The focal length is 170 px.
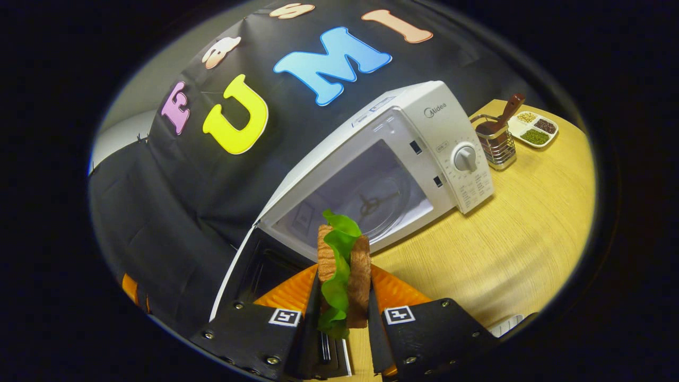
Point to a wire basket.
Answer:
[496, 146]

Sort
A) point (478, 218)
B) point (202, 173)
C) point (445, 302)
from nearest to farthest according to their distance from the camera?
point (445, 302)
point (478, 218)
point (202, 173)

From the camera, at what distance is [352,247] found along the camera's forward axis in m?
0.124

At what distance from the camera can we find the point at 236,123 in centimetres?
51.1

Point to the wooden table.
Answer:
(520, 233)

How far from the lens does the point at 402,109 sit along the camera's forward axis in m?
0.165

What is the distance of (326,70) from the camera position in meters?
0.423

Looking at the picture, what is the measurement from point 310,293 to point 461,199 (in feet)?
0.861

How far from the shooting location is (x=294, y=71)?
1.389ft

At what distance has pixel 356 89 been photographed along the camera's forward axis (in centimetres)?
45.7

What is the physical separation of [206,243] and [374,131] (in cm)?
95.2

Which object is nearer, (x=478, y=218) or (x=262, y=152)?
(x=478, y=218)

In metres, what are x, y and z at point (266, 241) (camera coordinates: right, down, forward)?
(-0.116, 0.082, 0.237)

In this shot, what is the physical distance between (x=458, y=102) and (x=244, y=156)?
683mm

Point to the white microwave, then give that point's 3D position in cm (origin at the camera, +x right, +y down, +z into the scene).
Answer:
(424, 133), at (10.4, -8.6, 18.0)

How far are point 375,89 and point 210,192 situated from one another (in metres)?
0.848

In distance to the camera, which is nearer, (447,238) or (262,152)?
(447,238)

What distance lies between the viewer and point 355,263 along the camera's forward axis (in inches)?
4.54

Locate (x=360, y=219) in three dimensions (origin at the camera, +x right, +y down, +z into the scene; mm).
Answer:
(44, 63, 369)

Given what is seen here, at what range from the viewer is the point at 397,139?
194 millimetres
